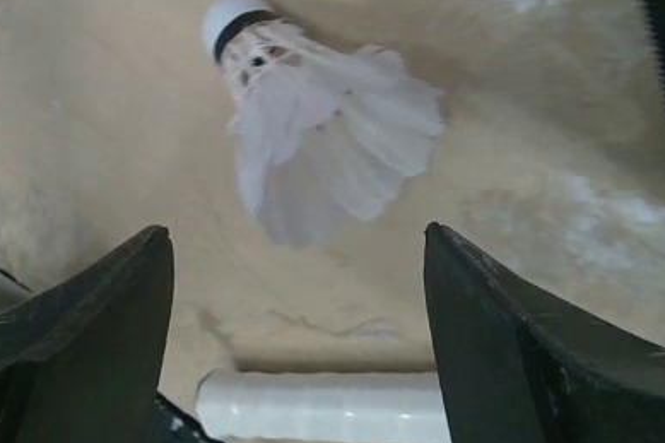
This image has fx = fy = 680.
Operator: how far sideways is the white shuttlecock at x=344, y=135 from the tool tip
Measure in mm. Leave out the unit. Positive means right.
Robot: +15
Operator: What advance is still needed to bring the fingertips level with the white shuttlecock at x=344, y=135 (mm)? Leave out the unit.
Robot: 69
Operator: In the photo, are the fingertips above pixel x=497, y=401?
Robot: yes
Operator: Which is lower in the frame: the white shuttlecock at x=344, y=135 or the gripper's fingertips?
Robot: the gripper's fingertips
